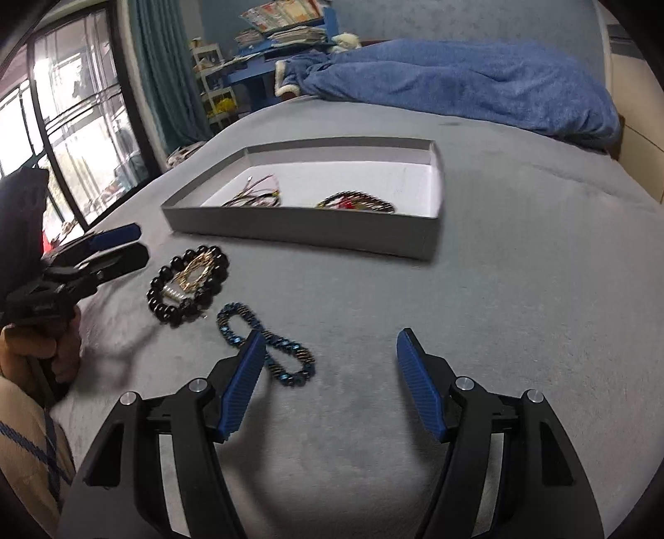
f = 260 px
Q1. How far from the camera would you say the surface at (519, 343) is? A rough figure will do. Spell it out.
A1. Twelve centimetres.

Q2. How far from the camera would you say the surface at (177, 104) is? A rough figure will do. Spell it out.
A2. One hundred forty-one centimetres.

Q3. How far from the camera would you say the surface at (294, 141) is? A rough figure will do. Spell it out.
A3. Thirty-four centimetres.

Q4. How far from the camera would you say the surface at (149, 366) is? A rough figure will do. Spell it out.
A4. Fourteen centimetres.

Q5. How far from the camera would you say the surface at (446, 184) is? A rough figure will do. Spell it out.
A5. Twenty-six centimetres.

